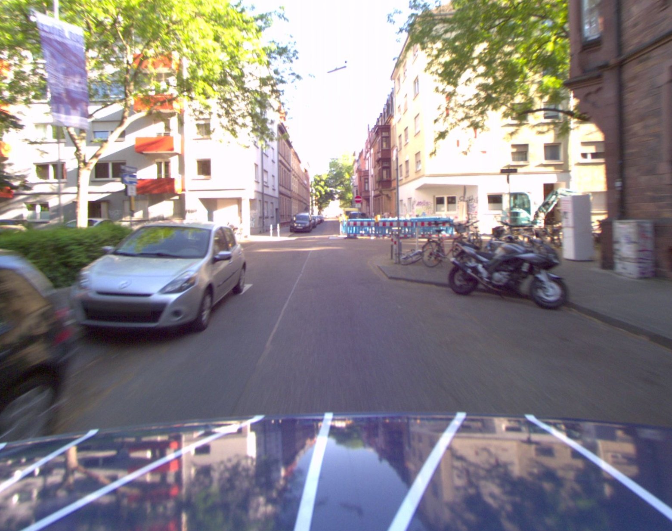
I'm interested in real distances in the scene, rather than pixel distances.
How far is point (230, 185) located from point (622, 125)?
890 inches

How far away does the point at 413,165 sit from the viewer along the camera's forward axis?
29.8 m

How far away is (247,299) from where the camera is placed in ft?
26.9

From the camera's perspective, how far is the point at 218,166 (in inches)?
1027

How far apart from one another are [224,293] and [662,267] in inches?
320

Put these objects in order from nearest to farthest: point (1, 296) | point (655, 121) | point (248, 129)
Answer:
1. point (1, 296)
2. point (655, 121)
3. point (248, 129)

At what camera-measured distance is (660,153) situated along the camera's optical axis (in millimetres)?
7473

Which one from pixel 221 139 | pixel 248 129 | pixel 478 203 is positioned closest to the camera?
pixel 248 129

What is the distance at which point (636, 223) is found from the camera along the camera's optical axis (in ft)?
26.8

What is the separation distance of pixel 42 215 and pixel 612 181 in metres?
32.2

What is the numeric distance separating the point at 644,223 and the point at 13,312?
33.1 feet

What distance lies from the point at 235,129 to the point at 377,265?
13.6 metres

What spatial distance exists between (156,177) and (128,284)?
22986 millimetres

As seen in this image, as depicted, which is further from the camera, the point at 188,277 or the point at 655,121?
the point at 655,121

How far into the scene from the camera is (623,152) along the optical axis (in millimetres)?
8309

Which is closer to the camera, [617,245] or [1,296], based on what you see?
[1,296]

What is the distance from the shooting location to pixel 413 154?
29.8 metres

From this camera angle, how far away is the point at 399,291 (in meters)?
8.47

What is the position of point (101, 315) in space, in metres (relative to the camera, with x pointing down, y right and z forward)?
(0.57, -2.74, 4.62)

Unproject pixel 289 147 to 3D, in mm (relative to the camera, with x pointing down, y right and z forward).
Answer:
(-16389, -6460, 52353)

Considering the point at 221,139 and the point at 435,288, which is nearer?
the point at 435,288

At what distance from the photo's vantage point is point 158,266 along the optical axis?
5562 mm

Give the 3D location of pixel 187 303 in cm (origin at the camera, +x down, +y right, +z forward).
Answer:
(47, -190, 503)
